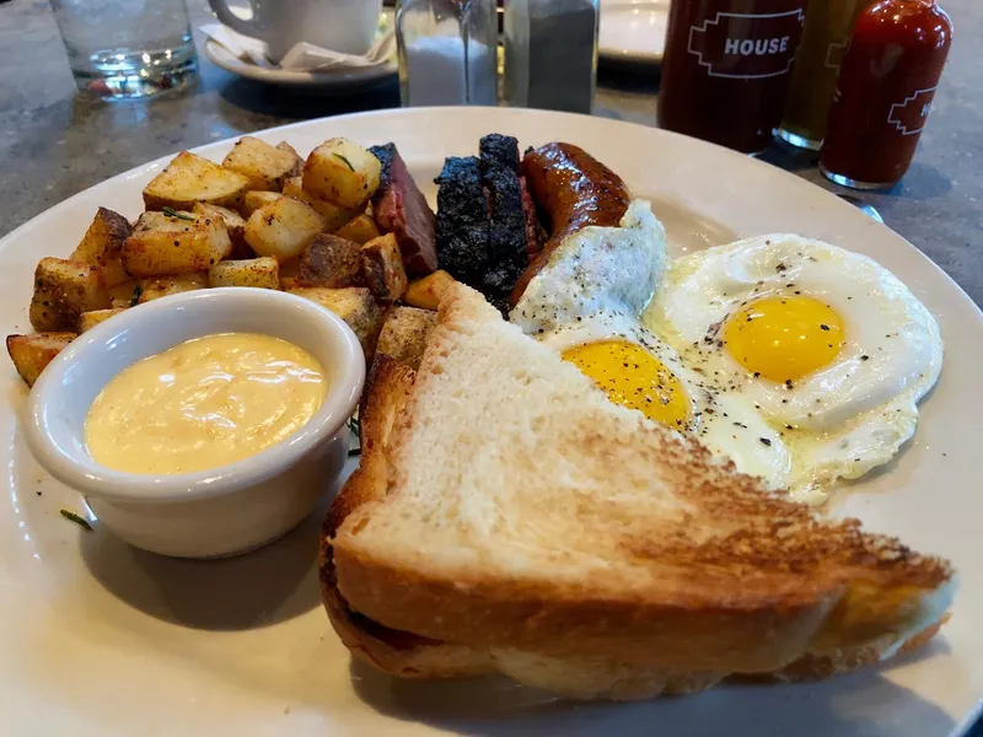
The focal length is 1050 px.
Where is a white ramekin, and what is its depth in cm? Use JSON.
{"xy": [221, 489], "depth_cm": 22.5}
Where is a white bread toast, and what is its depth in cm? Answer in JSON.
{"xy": [587, 541], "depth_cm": 21.4}
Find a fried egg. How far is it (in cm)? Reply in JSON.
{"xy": [806, 348], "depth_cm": 28.5}
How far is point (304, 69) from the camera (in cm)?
41.2
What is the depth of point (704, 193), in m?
0.345
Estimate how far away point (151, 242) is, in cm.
27.8
